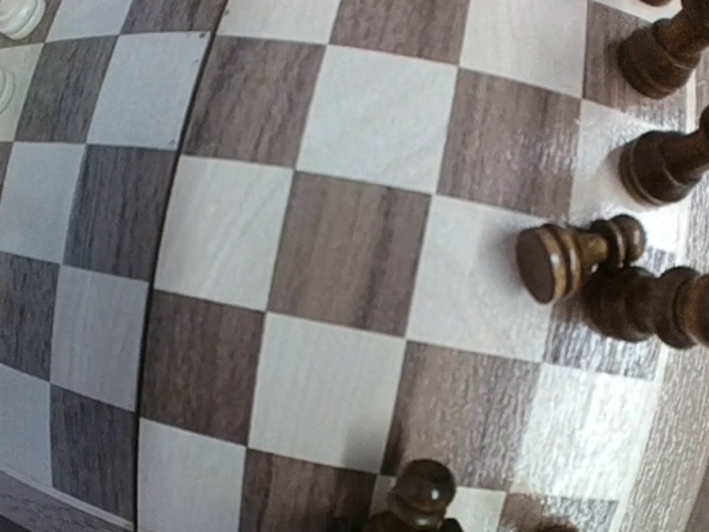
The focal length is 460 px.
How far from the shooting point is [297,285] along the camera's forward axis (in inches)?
3.76

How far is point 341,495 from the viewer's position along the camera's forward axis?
0.093 meters

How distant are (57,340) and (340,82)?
3.66 inches

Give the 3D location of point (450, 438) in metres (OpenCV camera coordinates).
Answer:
(0.020, 0.037, 0.092)

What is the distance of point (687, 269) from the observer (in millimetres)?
65

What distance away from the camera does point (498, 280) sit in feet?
0.304

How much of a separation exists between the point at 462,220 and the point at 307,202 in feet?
0.107

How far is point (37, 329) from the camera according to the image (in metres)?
0.101

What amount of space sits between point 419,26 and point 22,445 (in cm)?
15.1

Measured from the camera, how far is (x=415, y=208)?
3.72 inches

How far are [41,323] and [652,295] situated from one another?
5.43 inches

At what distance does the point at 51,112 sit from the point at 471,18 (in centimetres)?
11.1

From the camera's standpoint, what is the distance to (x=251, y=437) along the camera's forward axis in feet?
0.312

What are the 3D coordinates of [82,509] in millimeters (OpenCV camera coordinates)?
(-76, 64, 98)

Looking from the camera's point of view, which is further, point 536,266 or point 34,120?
point 34,120

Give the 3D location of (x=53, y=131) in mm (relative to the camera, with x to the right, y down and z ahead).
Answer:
(-81, -37, 103)

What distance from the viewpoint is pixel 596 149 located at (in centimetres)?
9.2

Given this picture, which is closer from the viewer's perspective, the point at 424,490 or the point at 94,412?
the point at 424,490

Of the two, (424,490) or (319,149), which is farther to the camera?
(319,149)

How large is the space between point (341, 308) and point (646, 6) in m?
0.112

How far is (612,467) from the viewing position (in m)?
0.089
